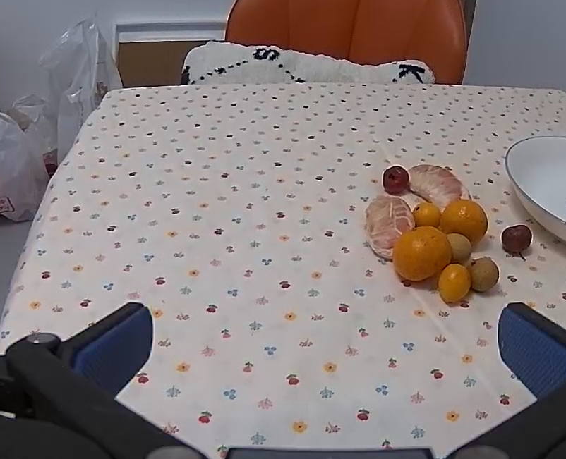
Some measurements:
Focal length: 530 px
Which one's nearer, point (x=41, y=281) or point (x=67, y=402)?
point (x=67, y=402)

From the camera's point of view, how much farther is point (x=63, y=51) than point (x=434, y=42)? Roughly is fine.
607 mm

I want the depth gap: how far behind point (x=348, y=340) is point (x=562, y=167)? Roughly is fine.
171 mm

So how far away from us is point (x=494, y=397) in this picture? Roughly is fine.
292 mm

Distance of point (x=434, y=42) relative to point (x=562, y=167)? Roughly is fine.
490 mm

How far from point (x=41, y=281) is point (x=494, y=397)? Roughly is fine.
317 mm

